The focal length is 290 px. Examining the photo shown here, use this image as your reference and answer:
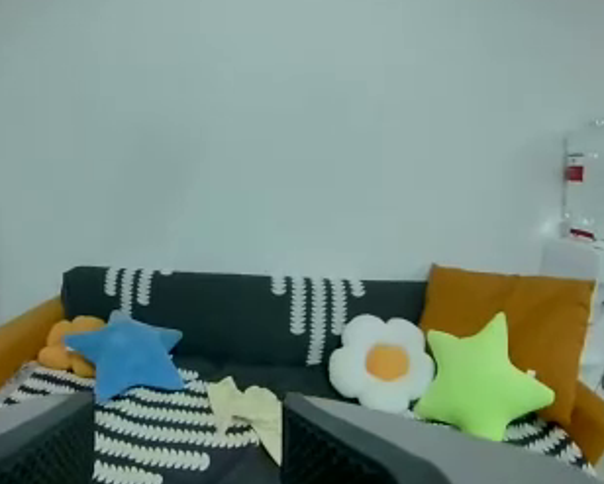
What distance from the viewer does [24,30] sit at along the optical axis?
2.266ft

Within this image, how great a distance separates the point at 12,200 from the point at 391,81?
150.7 centimetres

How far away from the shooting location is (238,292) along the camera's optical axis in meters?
0.96

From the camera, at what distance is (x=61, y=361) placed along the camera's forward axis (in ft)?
2.11

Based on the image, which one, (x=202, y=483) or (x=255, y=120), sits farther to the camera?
(x=255, y=120)

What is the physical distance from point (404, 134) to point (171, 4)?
2.976 feet

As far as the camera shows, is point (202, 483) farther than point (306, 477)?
Yes

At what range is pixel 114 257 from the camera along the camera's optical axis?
922mm

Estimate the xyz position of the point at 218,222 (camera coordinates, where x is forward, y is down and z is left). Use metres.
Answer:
(0.965, -0.067, 0.271)

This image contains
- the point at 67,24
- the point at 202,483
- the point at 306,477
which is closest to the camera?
the point at 306,477

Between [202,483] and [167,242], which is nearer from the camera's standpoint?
[202,483]

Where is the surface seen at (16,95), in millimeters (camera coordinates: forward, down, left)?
(737, -631, 1061)

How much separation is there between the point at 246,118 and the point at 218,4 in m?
0.42

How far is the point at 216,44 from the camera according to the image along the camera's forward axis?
86.8cm

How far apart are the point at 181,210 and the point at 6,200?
2.589ft

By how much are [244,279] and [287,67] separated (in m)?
0.71

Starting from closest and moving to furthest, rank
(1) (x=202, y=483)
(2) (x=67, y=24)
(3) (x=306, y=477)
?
(3) (x=306, y=477), (1) (x=202, y=483), (2) (x=67, y=24)

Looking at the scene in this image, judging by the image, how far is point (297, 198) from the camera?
3.268ft

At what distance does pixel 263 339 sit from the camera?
948 mm

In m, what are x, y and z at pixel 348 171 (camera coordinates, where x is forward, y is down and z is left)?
(1.009, -0.228, -0.155)

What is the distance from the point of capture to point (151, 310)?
888 millimetres

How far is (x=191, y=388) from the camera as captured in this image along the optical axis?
73.2 cm

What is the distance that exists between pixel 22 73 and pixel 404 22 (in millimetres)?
1456
